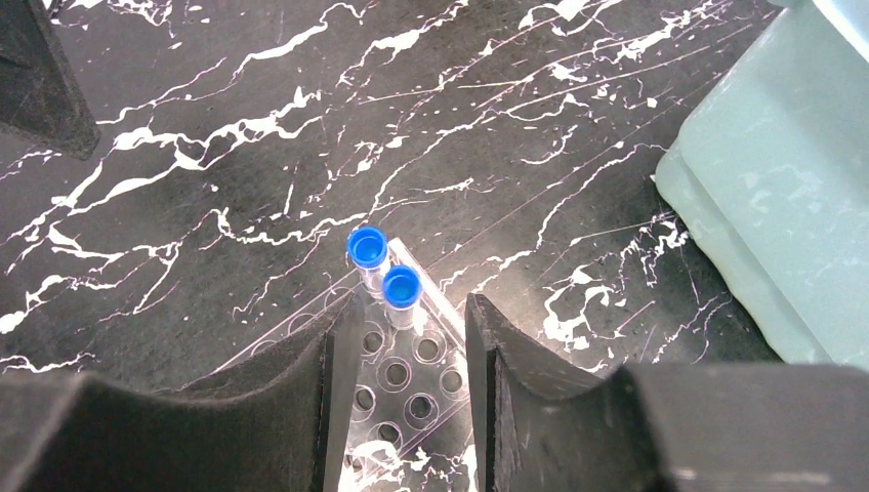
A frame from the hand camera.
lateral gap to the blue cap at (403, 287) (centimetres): left 0.3
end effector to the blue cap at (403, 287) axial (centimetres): 0.6
